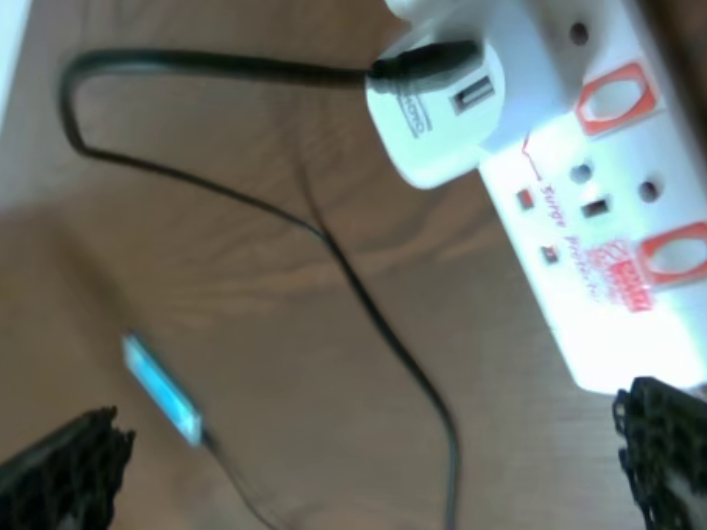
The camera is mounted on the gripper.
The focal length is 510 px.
- required TCP move to reach the white plug adapter seen at [443, 127]: 2.9 centimetres to the right, then 3.9 centimetres up, then 8.9 centimetres forward
